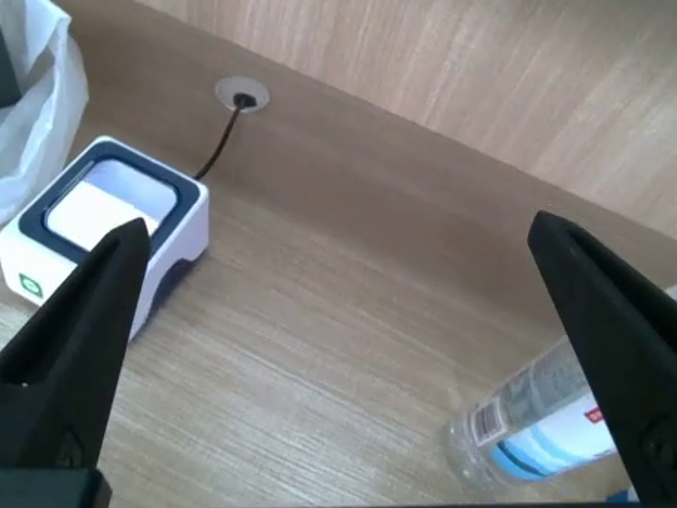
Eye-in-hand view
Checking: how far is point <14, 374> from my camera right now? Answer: 2.9 in
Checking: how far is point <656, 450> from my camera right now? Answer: 3.3 in
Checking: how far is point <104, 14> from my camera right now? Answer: 20.9 in
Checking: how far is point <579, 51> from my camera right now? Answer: 17.9 in
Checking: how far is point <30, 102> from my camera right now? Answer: 15.9 in
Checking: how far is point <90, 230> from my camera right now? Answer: 11.6 in
